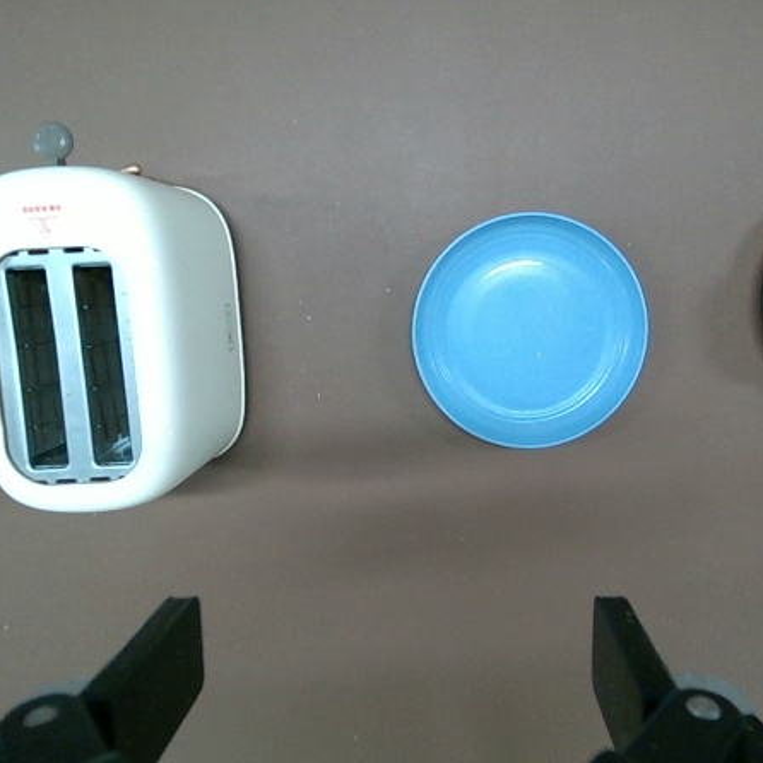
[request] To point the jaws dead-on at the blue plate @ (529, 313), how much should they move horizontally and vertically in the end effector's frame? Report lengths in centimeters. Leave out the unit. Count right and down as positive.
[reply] +8.5, -6.6
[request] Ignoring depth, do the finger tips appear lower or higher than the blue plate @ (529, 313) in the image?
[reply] lower
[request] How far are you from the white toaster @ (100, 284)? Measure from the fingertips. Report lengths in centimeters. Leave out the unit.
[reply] 35.9
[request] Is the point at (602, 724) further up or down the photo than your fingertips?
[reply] down
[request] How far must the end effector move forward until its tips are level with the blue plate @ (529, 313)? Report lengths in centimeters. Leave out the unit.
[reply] 41.5
